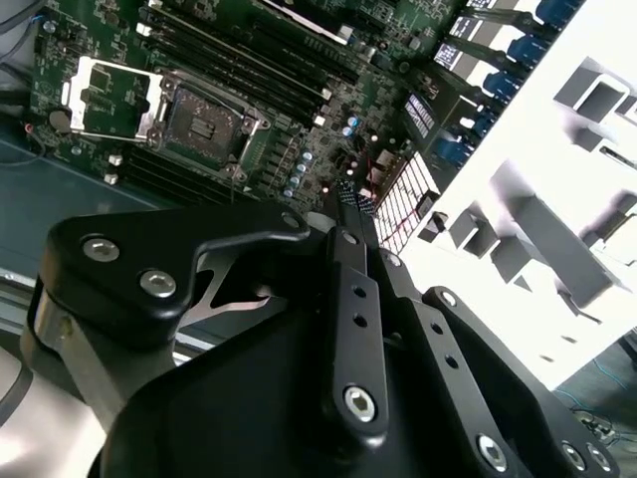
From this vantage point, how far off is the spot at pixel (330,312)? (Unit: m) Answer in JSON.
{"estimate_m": 0.082}
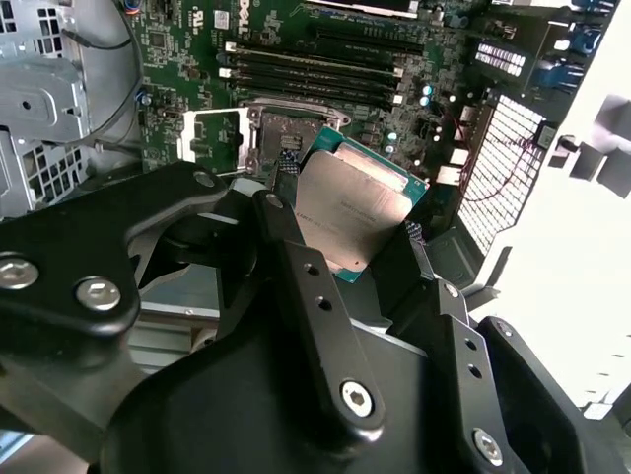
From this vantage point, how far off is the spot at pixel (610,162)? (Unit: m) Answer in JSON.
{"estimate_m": 0.390}
